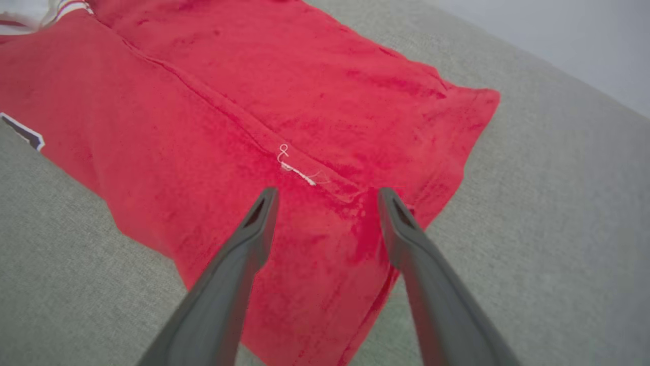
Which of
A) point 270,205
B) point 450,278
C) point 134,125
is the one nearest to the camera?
point 450,278

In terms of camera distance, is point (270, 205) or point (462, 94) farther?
point (462, 94)

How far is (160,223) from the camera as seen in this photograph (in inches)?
5.63

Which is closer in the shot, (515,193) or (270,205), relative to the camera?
(270,205)

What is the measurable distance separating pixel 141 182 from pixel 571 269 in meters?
0.284

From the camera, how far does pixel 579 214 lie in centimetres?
17.6

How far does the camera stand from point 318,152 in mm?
167

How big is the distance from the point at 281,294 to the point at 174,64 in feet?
0.591

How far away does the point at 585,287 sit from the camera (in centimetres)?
15.5

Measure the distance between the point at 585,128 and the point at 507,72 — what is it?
0.086 metres

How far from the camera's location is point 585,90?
0.246m

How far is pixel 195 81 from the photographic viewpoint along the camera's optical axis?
0.582 ft

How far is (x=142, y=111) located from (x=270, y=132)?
0.293ft

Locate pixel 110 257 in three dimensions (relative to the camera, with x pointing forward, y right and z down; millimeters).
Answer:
(139, -121, 44)

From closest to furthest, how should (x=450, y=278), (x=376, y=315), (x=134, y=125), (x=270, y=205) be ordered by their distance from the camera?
(x=450, y=278) < (x=270, y=205) < (x=376, y=315) < (x=134, y=125)

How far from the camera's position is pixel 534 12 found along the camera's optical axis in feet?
1.105

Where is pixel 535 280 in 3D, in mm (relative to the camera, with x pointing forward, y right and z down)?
(153, 135, 64)

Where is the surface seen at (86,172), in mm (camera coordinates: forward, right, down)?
(153, -150, -5)

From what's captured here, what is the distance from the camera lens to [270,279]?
0.457 ft

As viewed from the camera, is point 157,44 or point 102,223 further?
point 157,44

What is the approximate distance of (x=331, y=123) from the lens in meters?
0.178

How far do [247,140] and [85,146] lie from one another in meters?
0.106

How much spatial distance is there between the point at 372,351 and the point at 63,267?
18.0 cm
